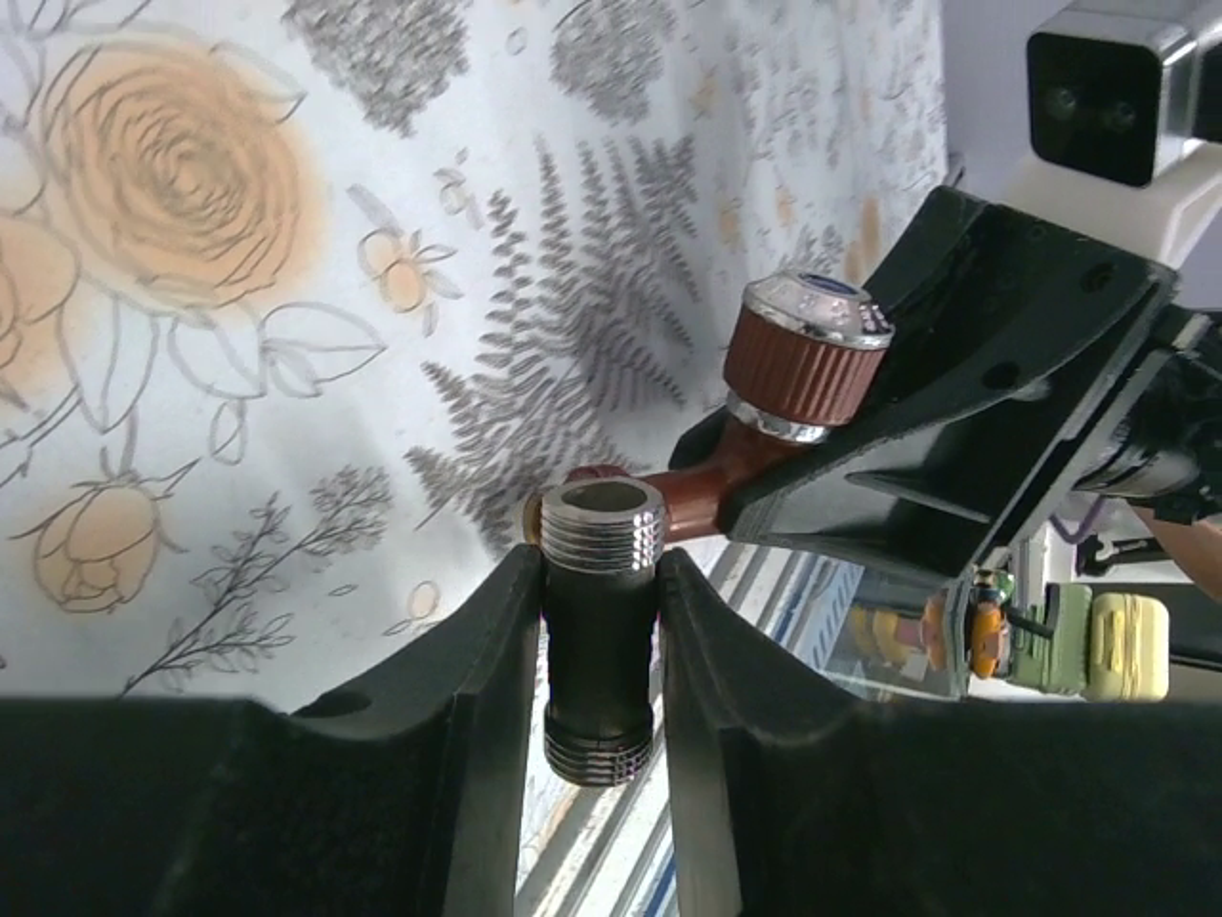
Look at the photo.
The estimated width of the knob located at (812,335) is 1.4 in.
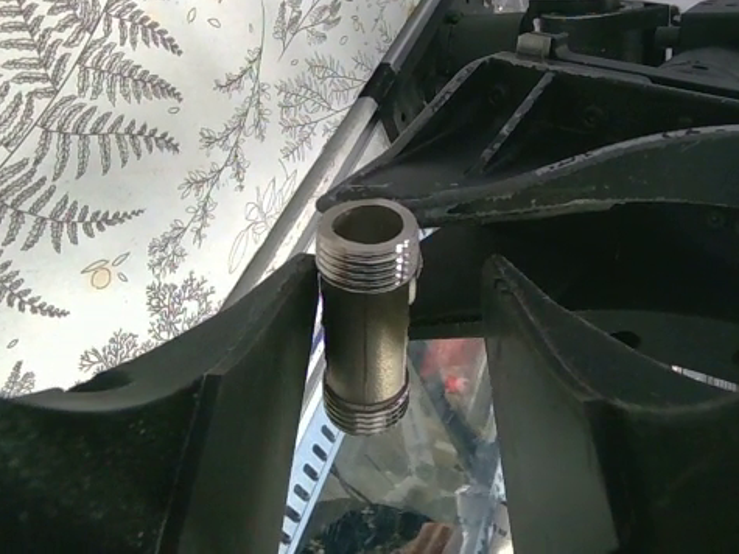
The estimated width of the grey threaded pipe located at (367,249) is 0.7 in.
